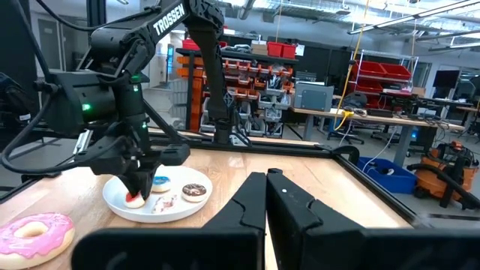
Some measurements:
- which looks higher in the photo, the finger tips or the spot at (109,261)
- The finger tips are higher in the photo.
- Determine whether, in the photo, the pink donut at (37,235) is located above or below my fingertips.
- In the photo, the pink donut at (37,235) is below the fingertips.
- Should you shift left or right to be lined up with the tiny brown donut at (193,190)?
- For the tiny brown donut at (193,190), it's left.
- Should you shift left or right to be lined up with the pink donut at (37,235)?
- For the pink donut at (37,235), it's left.
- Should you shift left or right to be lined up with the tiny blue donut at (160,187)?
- For the tiny blue donut at (160,187), it's left.
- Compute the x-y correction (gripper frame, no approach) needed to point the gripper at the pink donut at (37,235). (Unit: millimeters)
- It's 265 millimeters left and 166 millimeters down.
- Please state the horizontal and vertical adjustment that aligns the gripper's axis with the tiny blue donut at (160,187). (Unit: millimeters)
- It's 165 millimeters left and 198 millimeters down.
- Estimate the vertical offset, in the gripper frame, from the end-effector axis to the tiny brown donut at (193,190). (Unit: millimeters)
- It's 204 millimeters down in the gripper's frame.
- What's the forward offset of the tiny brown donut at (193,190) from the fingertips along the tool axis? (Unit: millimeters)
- Roughly 302 millimeters.
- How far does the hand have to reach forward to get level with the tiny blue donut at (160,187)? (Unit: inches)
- Estimated 12 inches.
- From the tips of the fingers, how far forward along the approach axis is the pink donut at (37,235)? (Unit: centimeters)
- About 14 centimeters.
